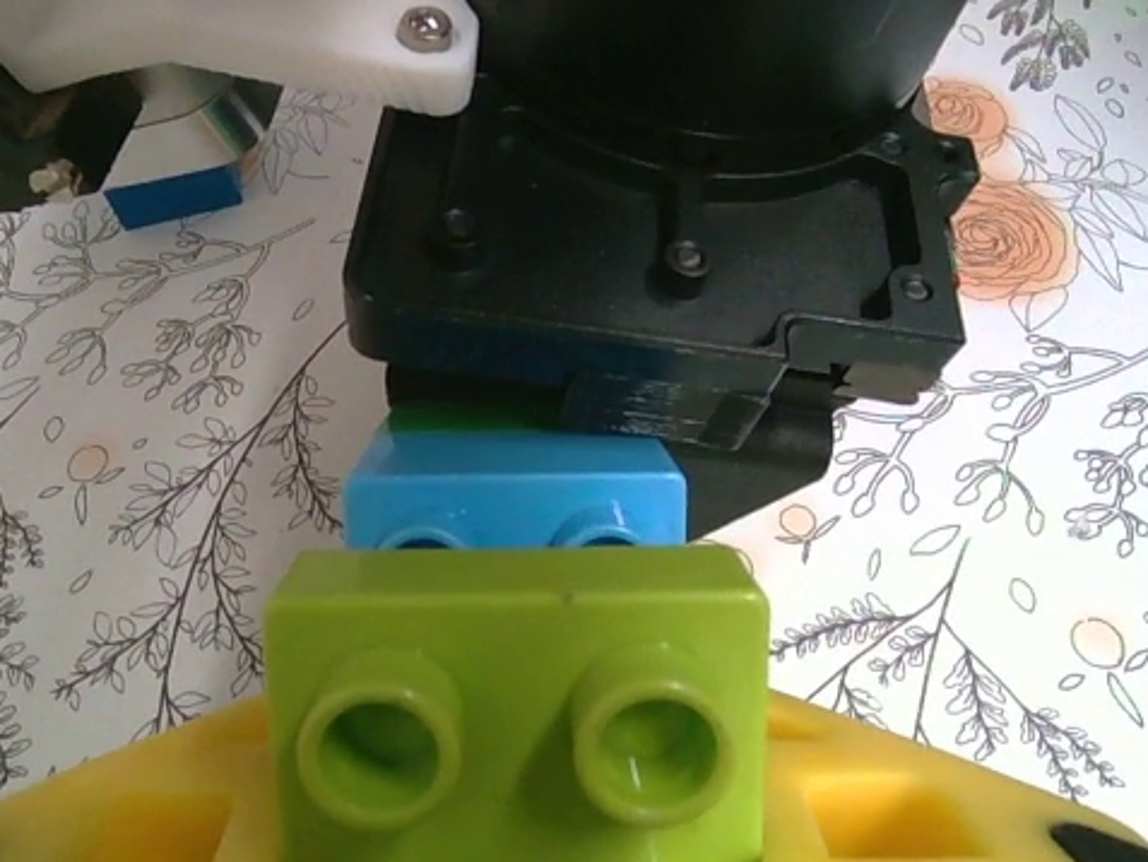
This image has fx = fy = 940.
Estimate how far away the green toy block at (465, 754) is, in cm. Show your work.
True size ≈ 3.5 cm
Edge pixels: (277, 754), (764, 754)
Size in the image = 764 − 277 = 487 px
Distance = focal length × true size / size in the image = 940 × 3.5 / 487 = 6.8 cm
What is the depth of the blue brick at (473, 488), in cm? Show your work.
True size ≈ 3.2 cm
Edge pixels: (347, 488), (684, 488)
Size in the image = 684 − 347 = 337 px
Distance = focal length × true size / size in the image = 940 × 3.2 / 337 = 8.9 cm
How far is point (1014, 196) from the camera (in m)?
0.224
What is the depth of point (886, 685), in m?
0.165
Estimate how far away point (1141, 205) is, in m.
0.219
